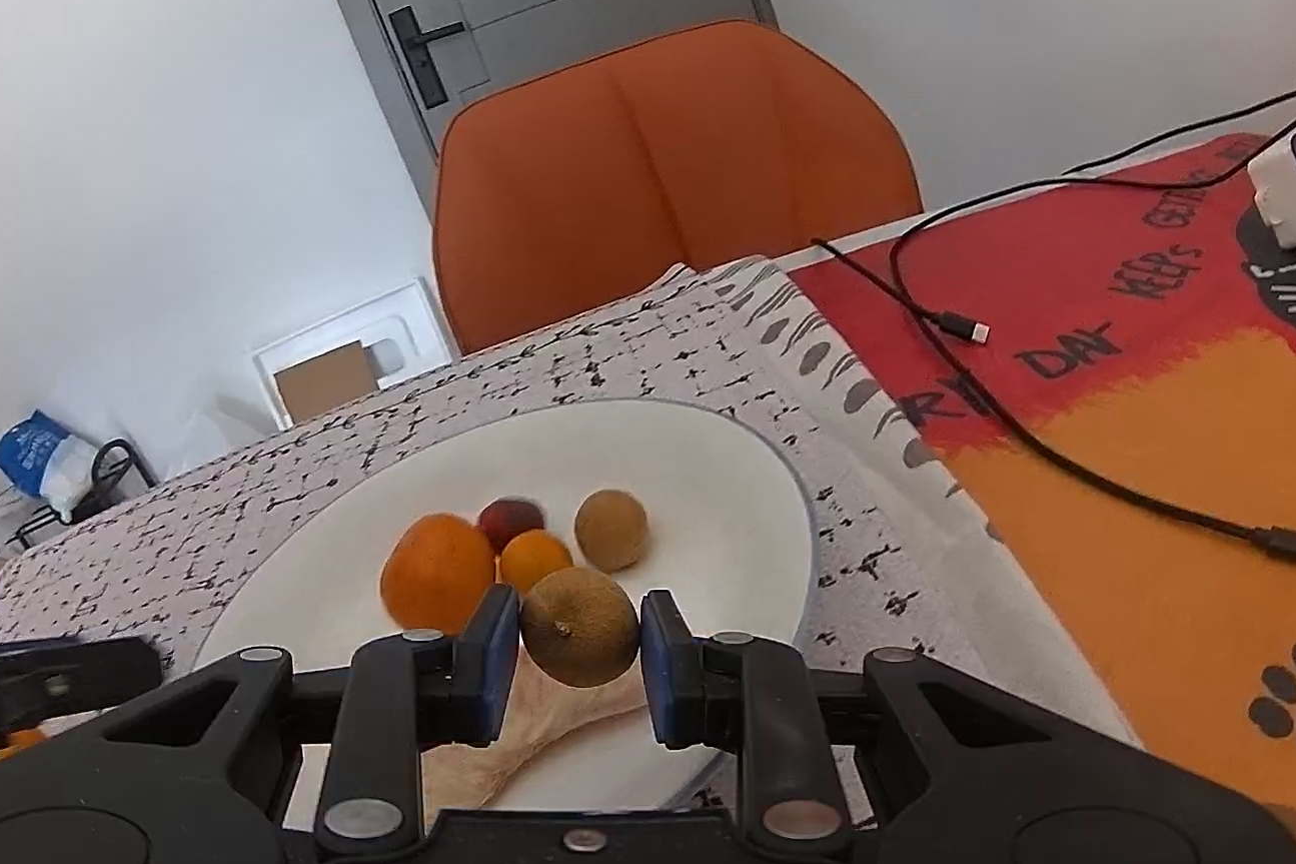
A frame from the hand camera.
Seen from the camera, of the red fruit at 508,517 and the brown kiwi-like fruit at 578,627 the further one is the red fruit.
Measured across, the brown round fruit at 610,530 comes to 2.5 centimeters.
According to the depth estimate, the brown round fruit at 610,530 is 24.1 centimeters from the camera.
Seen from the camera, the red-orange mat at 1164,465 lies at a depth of 19.9 centimeters.
